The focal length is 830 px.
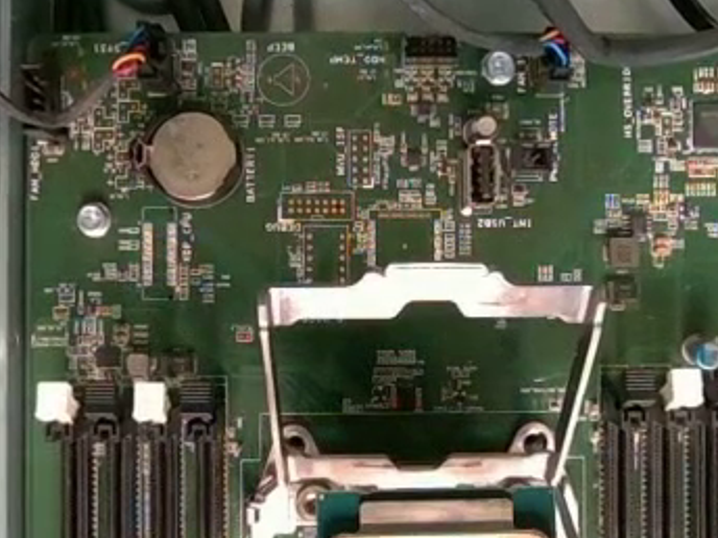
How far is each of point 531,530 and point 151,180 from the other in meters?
0.110

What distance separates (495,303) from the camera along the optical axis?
14.4cm

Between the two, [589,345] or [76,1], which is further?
[76,1]

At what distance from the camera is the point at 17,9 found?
0.191 meters

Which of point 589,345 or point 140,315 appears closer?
point 589,345

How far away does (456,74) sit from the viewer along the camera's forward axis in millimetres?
194

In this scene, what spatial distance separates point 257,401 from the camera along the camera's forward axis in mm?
192

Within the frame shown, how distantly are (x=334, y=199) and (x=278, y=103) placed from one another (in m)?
0.026

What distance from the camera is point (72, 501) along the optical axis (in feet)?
0.615

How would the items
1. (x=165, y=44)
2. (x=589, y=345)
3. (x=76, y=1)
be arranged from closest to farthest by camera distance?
(x=589, y=345) → (x=165, y=44) → (x=76, y=1)

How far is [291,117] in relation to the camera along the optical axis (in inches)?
7.62

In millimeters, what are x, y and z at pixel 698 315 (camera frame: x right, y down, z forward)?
(80, 11, 192)

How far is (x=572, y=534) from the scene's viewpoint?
18.6 centimetres

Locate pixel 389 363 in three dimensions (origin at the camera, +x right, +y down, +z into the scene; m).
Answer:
(0.007, 0.022, 0.192)

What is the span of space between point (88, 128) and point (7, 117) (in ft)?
0.058

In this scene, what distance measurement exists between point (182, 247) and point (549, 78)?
9.2 cm

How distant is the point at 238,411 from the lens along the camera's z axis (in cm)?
19.2

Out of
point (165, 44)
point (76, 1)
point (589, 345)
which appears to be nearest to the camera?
point (589, 345)

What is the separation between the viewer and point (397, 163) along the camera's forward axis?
0.634 feet

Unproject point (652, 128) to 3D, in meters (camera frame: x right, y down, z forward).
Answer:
(0.069, -0.033, 0.193)

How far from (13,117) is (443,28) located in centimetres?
9.0

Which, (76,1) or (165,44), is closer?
(165,44)

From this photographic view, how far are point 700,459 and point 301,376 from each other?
3.68 inches
